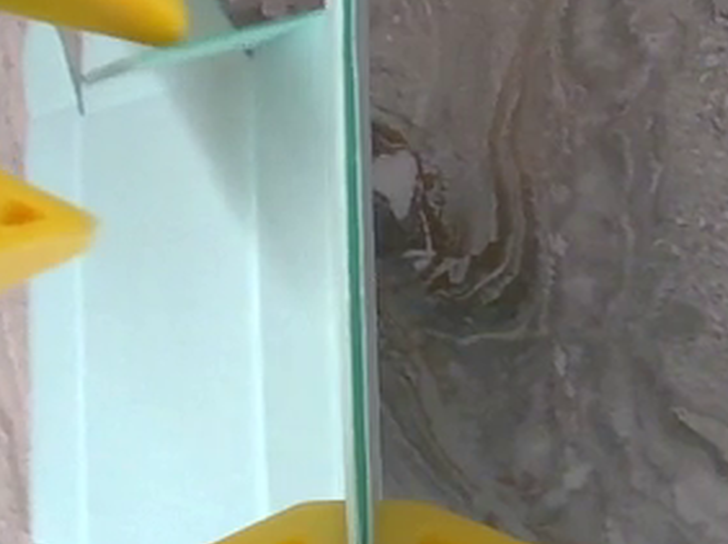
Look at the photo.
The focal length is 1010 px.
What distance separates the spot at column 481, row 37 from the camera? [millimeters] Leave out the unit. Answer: 316
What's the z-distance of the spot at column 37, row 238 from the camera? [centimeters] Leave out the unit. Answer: 17.2
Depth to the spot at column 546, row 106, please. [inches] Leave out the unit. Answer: 12.0
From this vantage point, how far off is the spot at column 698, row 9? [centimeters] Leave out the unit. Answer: 29.1
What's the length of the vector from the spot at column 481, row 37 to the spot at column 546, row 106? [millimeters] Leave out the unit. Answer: 32
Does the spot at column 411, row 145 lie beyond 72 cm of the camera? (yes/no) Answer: no
